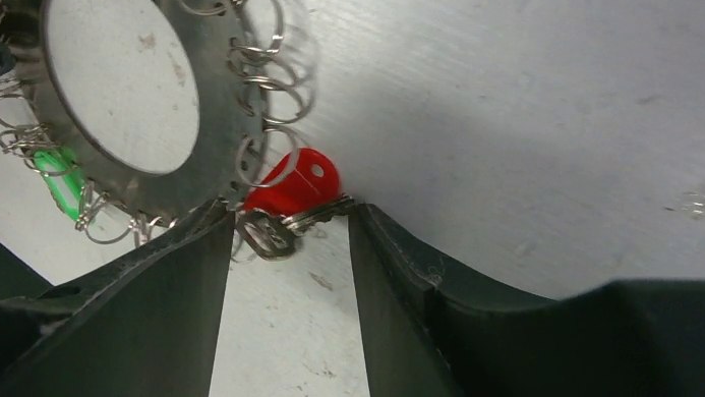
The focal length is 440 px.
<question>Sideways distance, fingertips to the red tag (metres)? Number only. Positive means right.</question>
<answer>0.007</answer>
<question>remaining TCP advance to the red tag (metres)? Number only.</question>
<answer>0.009</answer>
